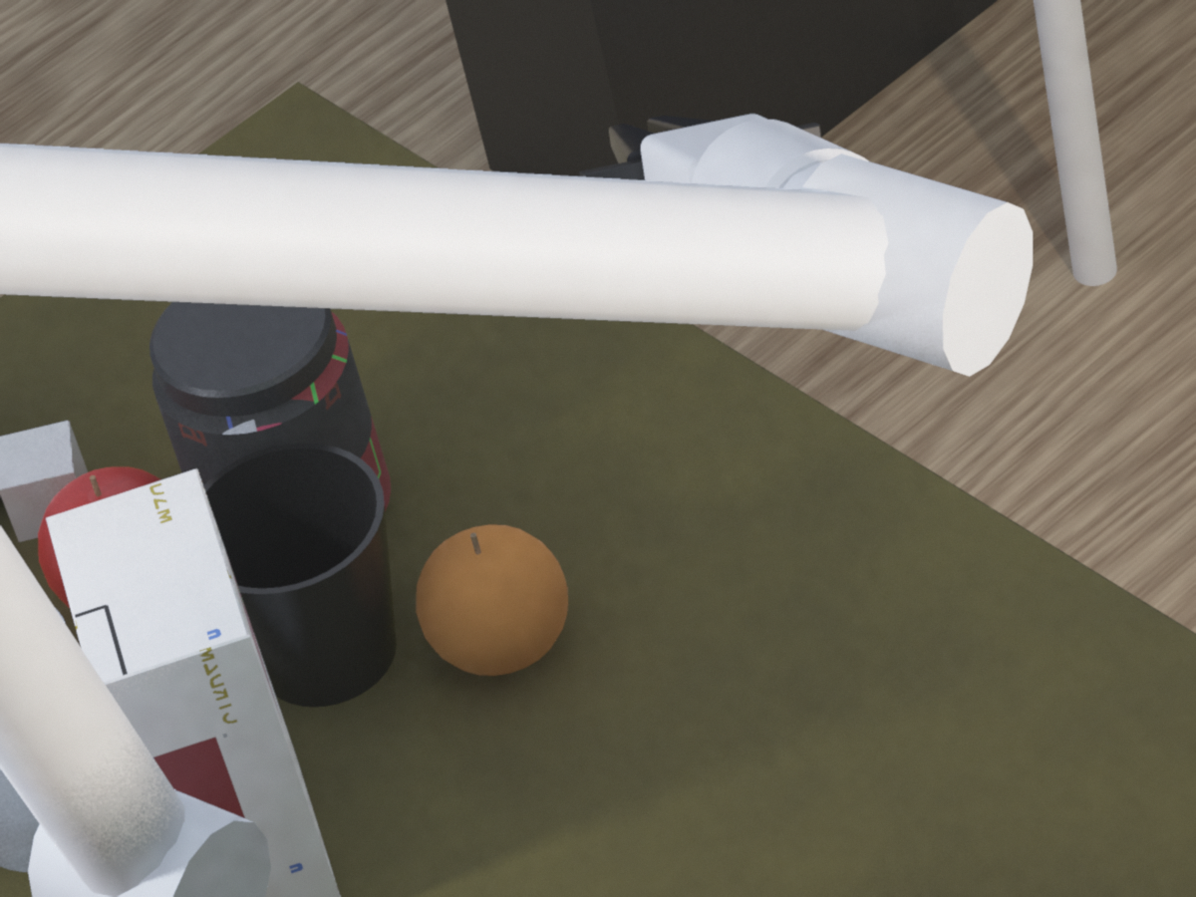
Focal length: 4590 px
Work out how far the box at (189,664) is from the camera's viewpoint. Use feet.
about 5.5 feet

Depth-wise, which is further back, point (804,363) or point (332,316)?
point (804,363)

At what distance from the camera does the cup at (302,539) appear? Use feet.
about 6.2 feet

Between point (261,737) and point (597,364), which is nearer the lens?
point (261,737)

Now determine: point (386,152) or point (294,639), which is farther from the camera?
point (386,152)

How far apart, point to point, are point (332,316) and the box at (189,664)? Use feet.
about 0.8 feet

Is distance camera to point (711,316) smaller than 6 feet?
yes

